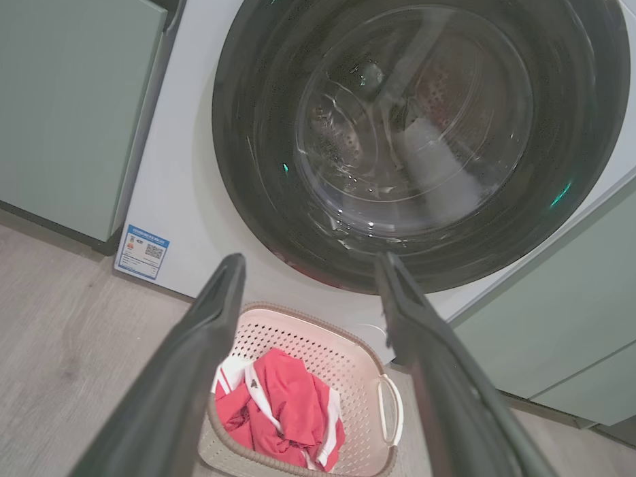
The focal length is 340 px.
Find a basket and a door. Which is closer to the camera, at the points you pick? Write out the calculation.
Basket: at (354, 347), depth ~ 62.3 cm
Door: at (267, 190), depth ~ 46.6 cm
Comparison: 46.6 < 62.3
Closer to the camera: door
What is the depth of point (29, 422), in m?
0.43
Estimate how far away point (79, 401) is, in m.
0.47
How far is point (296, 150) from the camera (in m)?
0.47
